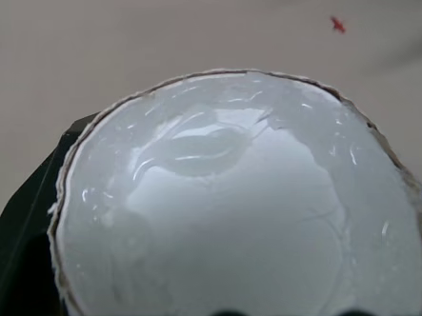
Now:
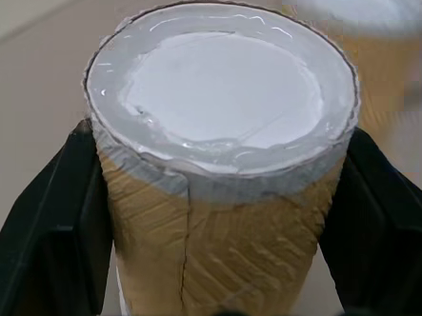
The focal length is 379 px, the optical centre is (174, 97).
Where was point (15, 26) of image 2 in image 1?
out of view
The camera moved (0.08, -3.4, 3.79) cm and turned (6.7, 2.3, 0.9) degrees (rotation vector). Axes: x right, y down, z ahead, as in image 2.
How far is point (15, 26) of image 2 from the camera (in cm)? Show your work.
Match in image 1: out of view, so can't triangulate
Estimated depth: about 27.4 cm
